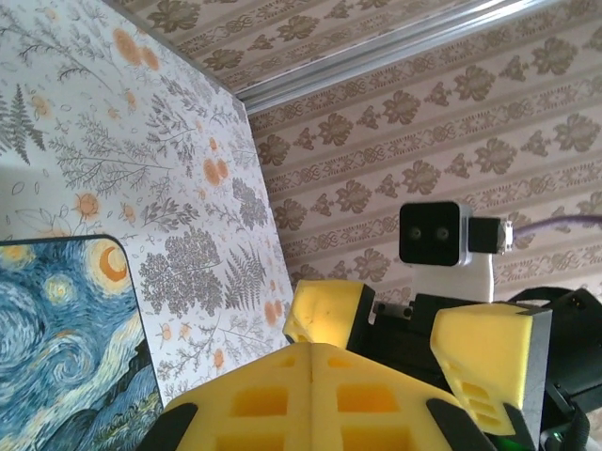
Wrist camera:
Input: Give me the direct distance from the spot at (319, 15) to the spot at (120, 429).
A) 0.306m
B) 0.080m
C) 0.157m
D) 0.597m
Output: D
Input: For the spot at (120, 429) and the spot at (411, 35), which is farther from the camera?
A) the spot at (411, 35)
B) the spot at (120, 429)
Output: A
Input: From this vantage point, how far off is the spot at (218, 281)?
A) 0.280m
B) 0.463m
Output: B
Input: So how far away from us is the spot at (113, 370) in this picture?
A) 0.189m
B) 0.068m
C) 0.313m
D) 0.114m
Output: A
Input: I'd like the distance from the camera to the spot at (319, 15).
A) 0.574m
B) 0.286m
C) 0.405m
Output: A
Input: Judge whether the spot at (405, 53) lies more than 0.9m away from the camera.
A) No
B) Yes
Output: A
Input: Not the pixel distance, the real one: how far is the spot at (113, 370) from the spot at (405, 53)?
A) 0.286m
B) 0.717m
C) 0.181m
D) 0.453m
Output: B
